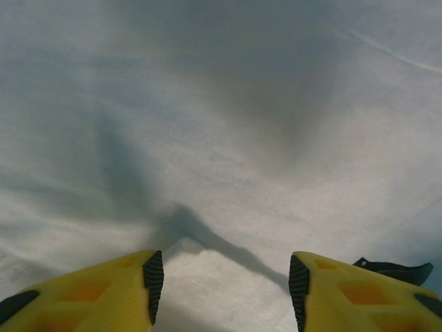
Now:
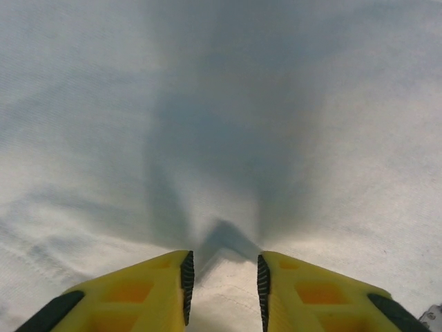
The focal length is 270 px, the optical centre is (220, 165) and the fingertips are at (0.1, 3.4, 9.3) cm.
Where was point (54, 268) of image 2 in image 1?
out of view
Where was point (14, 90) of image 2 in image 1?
out of view
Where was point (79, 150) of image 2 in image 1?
[36, 131]
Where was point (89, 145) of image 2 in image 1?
[49, 127]
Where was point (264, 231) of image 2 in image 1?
[229, 220]
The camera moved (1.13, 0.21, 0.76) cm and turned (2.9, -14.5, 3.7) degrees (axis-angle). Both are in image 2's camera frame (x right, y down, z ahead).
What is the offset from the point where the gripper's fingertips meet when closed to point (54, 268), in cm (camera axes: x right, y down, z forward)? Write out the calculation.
In image 1: out of view, so can't triangulate
Depth by eye ≈ 10.5 cm
Right of the camera = (x - centre x) · depth / focal length = (54 - 220) · 10.5 / 270 = -6.5 cm
Down from the camera = (y - centre y) · depth / focal length = (268 - 165) · 10.5 / 270 = 4.0 cm
From the fingertips = (right, down, depth) - fingertips = (-6.5, 4.0, 10.5) - (0.1, 3.4, 9.3) = (-6.6, 0.6, 1.2) cm
Would closing now pinch that exact spot? no
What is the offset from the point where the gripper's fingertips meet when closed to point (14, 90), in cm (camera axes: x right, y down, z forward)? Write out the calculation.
In image 1: out of view, so can't triangulate
Depth by eye ≈ 8.2 cm
Right of the camera = (x - centre x) · depth / focal length = (14 - 220) · 8.2 / 270 = -6.3 cm
Down from the camera = (y - centre y) · depth / focal length = (90 - 165) · 8.2 / 270 = -2.3 cm
From the fingertips = (right, down, depth) - fingertips = (-6.3, -2.3, 8.2) - (0.1, 3.4, 9.3) = (-6.4, -5.7, -1.1) cm
Would closing now pinch that exact spot? no
